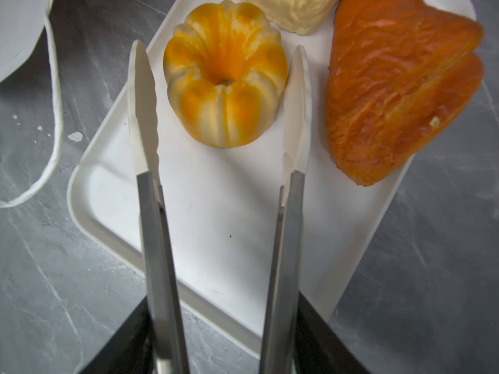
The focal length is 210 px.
Operator: Before approaching the tray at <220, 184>, how far must I move horizontally and vertically to be lined up? Measure in millimeters.
Robot: 0 right, 7 up
Operator: To aim the TCP right at the fake bread croissant at <407, 69>, is that up or down in the image?
Robot: up
Operator: Right or left: which way to slide the gripper toward the fake bread croissant at <407, 69>?
Robot: right
